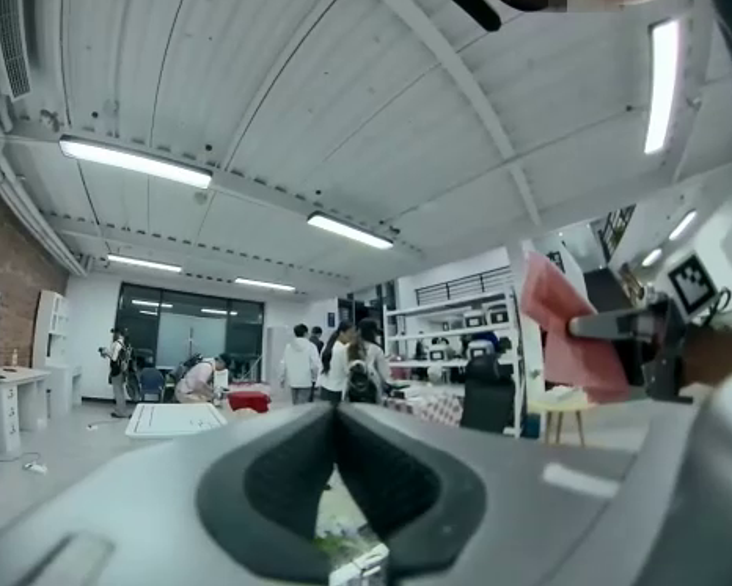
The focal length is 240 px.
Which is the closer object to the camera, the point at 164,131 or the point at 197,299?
the point at 164,131

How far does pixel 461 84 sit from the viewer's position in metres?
1.128

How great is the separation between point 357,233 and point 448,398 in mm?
1948

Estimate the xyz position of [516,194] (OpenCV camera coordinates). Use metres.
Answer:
(1.860, -1.181, 2.593)

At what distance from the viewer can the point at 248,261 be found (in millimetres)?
3782

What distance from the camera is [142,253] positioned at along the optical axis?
301.5cm

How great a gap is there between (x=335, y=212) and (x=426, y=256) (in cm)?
204.1

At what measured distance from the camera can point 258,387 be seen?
4.469 metres

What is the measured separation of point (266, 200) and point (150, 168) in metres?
1.080

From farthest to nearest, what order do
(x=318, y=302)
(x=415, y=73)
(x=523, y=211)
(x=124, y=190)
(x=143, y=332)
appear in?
(x=318, y=302) → (x=143, y=332) → (x=523, y=211) → (x=124, y=190) → (x=415, y=73)

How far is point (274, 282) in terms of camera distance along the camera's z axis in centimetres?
411.9

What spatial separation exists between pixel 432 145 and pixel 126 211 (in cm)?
360.6

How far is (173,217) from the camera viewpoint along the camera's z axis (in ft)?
7.722

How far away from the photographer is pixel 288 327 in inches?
198.53

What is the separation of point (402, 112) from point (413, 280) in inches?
275.14

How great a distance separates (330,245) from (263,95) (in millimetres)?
2539

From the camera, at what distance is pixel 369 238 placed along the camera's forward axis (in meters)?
2.727

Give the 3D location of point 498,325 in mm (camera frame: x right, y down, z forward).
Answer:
(1678, 415, 2857)

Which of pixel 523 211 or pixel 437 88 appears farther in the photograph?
pixel 523 211

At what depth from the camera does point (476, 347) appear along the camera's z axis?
3077 mm

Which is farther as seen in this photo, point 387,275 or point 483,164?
point 387,275

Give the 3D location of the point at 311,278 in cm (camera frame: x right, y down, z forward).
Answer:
(-110.4, -29.0, 475.1)

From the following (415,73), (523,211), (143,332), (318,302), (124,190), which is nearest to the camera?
(415,73)
